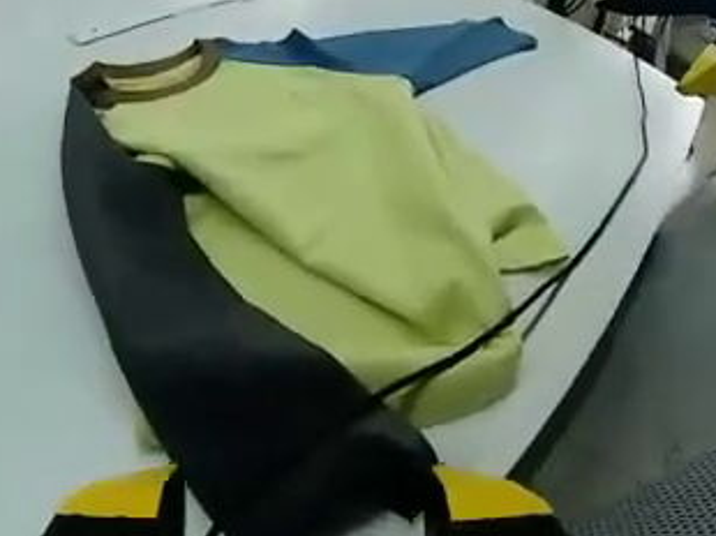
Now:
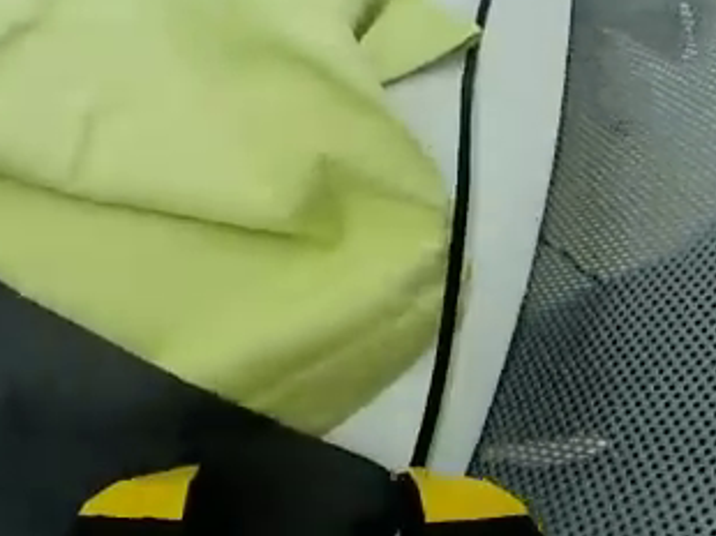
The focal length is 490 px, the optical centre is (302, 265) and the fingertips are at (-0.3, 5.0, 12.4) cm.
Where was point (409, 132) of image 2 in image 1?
[508, 295]
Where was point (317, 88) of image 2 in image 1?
[464, 256]
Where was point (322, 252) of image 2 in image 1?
[434, 344]
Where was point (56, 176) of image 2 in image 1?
[292, 247]
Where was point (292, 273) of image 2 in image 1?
[415, 348]
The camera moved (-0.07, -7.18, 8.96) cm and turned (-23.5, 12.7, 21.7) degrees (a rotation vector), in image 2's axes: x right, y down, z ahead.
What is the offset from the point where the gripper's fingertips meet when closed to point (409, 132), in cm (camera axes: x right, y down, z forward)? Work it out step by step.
Same point in image 1: (508, 295)
Lens distortion: small
Corrected for the turn = (508, 295) rotated by (23.5, -12.7, -21.7) degrees = (360, 33)
Disparity in y = 33 - 132 = -99 px
Pixels from centre = 33 - 265 = -232 px
Depth = (focal length * move down - pixels from centre * move ahead) / disparity = (490 * (-7.18) - (-232) * 8.96) / (-99) = (-3518.2 - (-2078.72)) / (-99) = -1439.48 / (-99) = 14.5 cm
Right of the camera ≈ 3.3 cm
Down from the camera ≈ -4.1 cm
Offset = (right, down, depth) - fingertips = (3.3, -4.1, 14.5) - (-0.3, 5.0, 12.4) = (3.6, -9.1, 2.1) cm
Between the fingers? no
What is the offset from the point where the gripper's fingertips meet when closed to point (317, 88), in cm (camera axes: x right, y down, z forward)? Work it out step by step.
Same point in image 1: (464, 256)
Lens distortion: small
Corrected for the turn = (464, 256) rotated by (23.5, -12.7, -21.7) degrees = (307, 5)
Disparity in y = 5 - 88 = -83 px
Pixels from centre = 5 - 265 = -260 px
Depth = (focal length * move down - pixels from centre * move ahead) / disparity = (490 * (-7.18) - (-260) * 8.96) / (-83) = (-3518.2 - (-2329.6)) / (-83) = -1188.6 / (-83) = 14.3 cm
Right of the camera ≈ 0.5 cm
Down from the camera ≈ -5.4 cm
Offset = (right, down, depth) - fingertips = (0.5, -5.4, 14.3) - (-0.3, 5.0, 12.4) = (0.8, -10.4, 1.9) cm
Between the fingers? no
